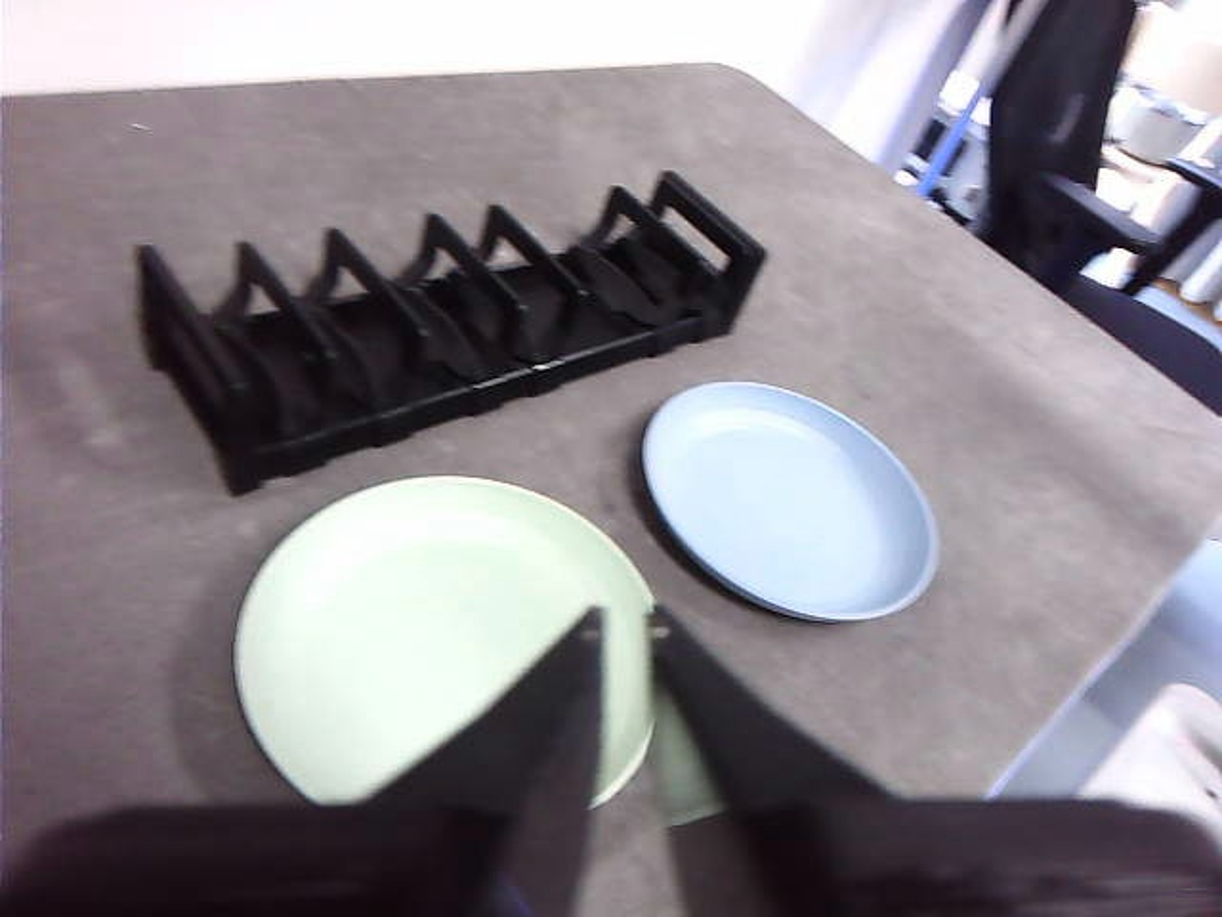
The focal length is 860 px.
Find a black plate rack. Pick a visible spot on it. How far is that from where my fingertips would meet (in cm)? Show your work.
Where the fingertips would meet: at (632, 668), depth ~ 12.3 cm
Black plate rack: at (319, 377), depth ~ 45.9 cm
Ahead = object depth - fingertip depth = 45.9 - 12.3 = 33.6 cm
Right of the fingertips ~ -16.2 cm
Down from the fingertips ~ -7.3 cm
Straight-line distance = sqrt(ahead**2 + right**2 + down**2) = sqrt(33.6**2 + (-16.2)**2 + (-7.3)**2) = 38.0 cm
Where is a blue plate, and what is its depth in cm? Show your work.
Pixel: (783, 495)
Edges: (651, 420), (926, 585)
Apparent span = sqrt((926 - 651)**2 + (585 - 420)**2) = 321 px
Physical span ~ 20.2 cm
Distance = focal length * physical span / apparent span = 860 * 20.2 / 321 = 54.1 cm
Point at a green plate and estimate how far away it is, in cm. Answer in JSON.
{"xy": [413, 597], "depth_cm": 44.9}
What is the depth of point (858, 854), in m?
0.053
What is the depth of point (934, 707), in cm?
49.8
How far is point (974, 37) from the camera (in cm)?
151.2
